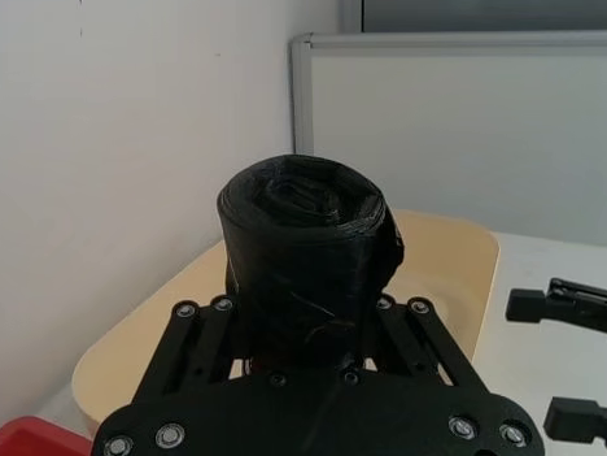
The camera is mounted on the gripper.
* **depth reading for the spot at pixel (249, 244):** 126 mm.
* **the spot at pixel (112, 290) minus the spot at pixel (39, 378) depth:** 68 mm.
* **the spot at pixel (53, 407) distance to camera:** 412 mm.
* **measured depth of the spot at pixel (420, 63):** 765 mm.
